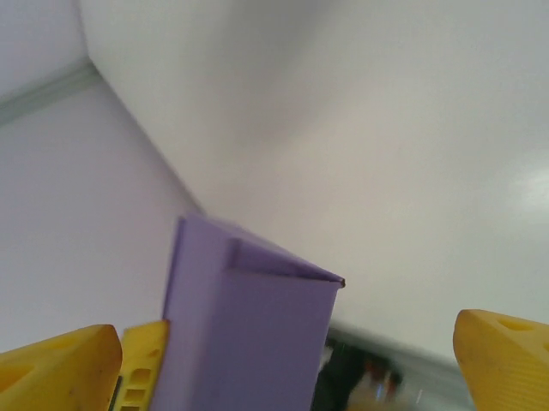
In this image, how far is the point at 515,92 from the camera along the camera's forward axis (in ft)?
0.566

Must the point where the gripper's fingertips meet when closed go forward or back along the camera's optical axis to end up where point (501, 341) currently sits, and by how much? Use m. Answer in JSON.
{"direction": "back", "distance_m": 0.020}

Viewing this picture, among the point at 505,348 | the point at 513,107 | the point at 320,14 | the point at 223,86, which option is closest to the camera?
the point at 505,348

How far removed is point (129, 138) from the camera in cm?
76.3

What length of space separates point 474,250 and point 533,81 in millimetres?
132

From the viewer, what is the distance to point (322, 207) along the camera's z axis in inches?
15.05

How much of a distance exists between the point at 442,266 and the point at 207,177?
1.457ft

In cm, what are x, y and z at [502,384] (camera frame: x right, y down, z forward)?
(5.1, 4.0, 7.4)

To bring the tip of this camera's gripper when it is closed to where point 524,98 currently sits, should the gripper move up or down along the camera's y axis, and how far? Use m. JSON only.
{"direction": "up", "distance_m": 0.091}

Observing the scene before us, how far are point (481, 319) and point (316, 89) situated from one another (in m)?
0.233

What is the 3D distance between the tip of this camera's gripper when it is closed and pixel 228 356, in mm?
33

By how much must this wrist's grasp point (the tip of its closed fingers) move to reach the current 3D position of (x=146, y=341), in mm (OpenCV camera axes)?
(-80, 48, 110)

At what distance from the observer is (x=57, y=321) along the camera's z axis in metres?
0.672

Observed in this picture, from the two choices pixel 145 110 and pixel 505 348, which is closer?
pixel 505 348

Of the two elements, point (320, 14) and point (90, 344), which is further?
point (320, 14)

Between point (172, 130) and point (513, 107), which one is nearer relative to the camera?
point (513, 107)

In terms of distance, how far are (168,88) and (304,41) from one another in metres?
0.309

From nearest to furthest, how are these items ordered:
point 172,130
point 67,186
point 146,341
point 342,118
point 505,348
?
point 505,348, point 146,341, point 342,118, point 172,130, point 67,186

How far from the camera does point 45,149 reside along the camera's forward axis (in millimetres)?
687

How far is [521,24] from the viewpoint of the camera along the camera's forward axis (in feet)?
0.507

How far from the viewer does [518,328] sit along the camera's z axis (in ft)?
0.251

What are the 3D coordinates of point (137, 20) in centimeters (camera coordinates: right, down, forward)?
(-18.2, -24.3, 43.5)

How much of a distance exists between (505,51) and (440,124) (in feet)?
0.183

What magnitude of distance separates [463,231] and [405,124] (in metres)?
0.093

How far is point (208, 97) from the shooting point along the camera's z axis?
0.425 meters

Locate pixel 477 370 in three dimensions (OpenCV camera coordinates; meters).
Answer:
(0.050, 0.042, 0.083)

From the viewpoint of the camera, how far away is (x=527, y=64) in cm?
16.2
